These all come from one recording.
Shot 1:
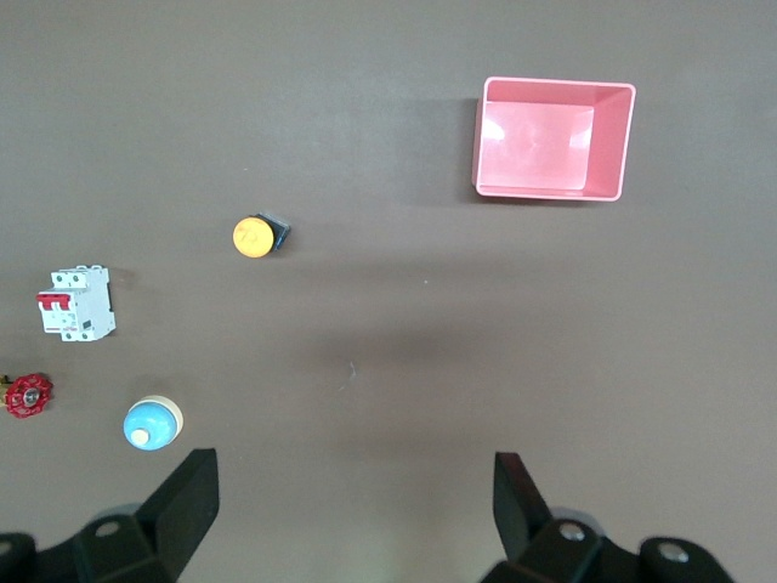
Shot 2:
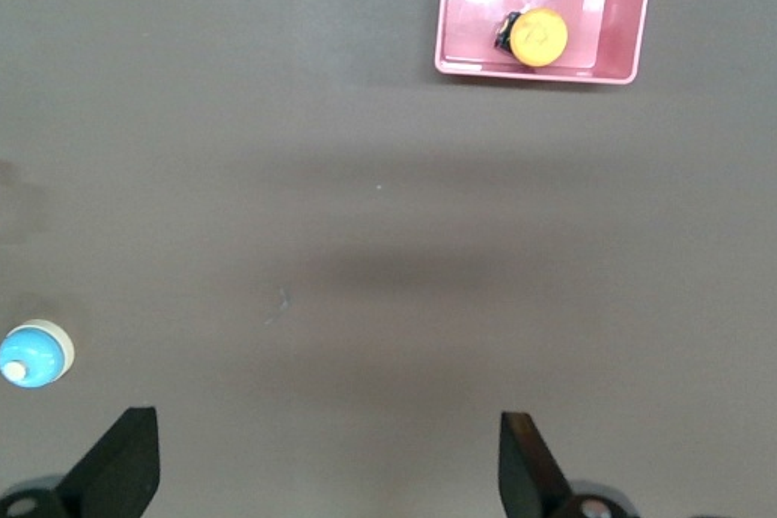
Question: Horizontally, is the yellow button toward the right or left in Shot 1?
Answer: left

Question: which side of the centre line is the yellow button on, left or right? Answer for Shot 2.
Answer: right

